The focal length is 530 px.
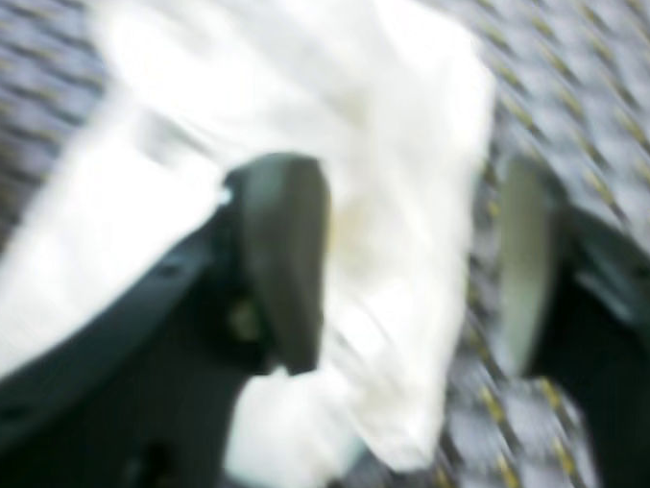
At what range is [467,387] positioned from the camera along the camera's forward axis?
0.237 metres

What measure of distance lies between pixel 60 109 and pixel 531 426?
0.295 meters

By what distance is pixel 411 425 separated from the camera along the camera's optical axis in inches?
9.08

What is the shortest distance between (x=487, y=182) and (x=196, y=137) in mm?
149

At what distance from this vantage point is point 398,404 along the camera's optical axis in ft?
0.763

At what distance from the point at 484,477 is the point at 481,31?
0.233m

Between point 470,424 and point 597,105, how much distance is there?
7.04 inches

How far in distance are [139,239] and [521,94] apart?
20.7 cm

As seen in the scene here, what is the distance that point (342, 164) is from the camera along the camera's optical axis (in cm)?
26.6

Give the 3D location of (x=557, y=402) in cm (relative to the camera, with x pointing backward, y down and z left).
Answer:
(-22.9, 7.3, -10.7)

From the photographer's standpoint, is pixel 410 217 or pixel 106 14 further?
pixel 106 14

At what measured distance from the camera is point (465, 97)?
272 millimetres

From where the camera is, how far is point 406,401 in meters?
0.233

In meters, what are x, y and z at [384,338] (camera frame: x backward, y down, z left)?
(-0.239, 0.043, -0.028)

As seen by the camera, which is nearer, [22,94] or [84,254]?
[84,254]

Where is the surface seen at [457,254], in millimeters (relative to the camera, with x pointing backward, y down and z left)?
(-251, 5, -65)

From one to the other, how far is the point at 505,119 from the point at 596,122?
0.160 feet

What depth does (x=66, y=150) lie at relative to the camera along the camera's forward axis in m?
0.305

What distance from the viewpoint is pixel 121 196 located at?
0.268 m

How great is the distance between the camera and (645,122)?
0.839ft

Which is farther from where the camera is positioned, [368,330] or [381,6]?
[381,6]
